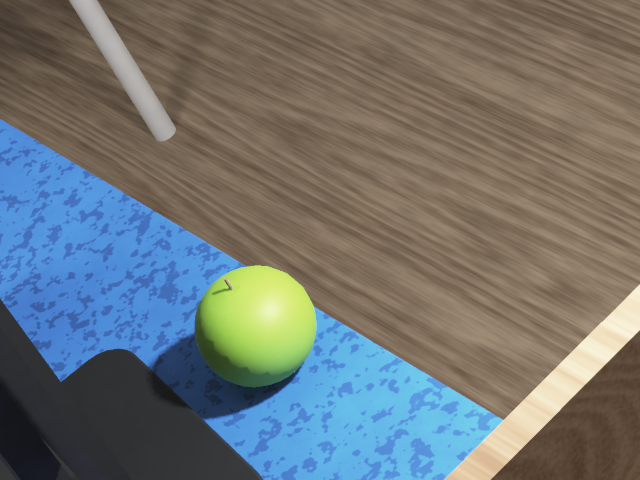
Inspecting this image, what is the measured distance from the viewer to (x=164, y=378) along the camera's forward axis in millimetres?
1611

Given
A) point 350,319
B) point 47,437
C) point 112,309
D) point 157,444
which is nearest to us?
point 47,437

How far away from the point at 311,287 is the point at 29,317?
3.119 ft

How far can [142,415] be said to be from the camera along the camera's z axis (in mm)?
1579

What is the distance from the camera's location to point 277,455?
151.7cm

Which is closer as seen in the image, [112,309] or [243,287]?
[243,287]

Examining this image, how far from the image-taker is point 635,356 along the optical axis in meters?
1.107

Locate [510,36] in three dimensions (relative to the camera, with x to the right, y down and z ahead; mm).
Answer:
(221, -236, 2810)

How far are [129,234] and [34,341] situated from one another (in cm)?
10.6

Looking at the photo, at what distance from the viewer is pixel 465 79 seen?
2789mm

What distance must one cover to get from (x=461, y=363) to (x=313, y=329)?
3.088ft

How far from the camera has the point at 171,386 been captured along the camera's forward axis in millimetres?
1603

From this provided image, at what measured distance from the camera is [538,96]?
271.4 centimetres

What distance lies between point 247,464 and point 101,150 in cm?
151.3

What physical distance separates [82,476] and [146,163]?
60.32 inches

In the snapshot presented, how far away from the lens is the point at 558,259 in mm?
2518

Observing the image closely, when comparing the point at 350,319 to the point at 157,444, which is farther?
the point at 350,319

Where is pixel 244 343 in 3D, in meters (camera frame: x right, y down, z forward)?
(-0.047, 0.065, 1.517)

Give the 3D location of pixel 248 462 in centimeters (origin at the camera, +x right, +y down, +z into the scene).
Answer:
(-4.5, 14.0, 152.3)

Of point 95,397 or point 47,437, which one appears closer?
point 47,437

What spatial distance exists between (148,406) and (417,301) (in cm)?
100.2

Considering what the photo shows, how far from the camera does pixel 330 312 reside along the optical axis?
2605 millimetres

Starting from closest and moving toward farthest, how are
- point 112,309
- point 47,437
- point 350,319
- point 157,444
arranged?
point 47,437
point 157,444
point 112,309
point 350,319
